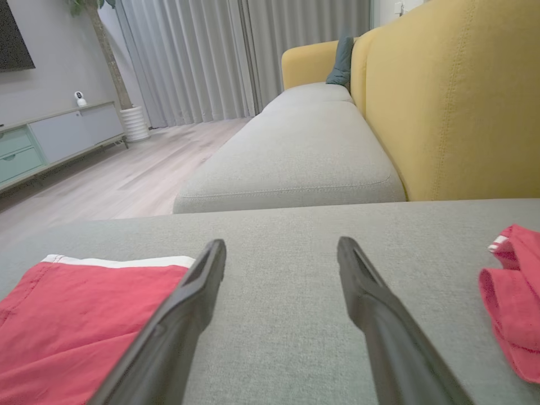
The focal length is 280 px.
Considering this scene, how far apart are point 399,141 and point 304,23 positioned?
325.4cm

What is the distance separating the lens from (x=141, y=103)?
3.981m

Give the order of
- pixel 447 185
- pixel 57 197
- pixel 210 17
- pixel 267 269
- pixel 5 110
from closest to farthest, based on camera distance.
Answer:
pixel 267 269, pixel 447 185, pixel 57 197, pixel 5 110, pixel 210 17

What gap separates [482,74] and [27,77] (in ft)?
10.769

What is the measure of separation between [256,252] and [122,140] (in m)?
3.573

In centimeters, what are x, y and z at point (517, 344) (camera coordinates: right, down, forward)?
(16.2, 9.3, 16.4)

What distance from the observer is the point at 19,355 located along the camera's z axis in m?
0.194

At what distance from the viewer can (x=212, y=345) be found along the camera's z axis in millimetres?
227

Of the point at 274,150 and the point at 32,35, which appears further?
the point at 32,35

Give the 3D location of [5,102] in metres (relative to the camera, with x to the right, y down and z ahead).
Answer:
(-2.118, -0.807, 2.247)

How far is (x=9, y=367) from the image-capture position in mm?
186

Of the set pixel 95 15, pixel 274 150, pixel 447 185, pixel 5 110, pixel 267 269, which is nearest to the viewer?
pixel 267 269

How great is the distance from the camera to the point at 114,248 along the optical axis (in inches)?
16.15

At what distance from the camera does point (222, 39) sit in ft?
11.543

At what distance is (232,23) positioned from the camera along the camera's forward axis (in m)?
3.419

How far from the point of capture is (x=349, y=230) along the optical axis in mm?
352

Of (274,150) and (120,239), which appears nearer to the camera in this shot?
(120,239)

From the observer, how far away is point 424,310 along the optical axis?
22.2 cm

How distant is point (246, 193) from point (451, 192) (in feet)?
1.367

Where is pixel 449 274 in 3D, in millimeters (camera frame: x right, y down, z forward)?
(172, 69, 254)

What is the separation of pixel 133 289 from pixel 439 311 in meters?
0.264

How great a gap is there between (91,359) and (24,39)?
3368mm
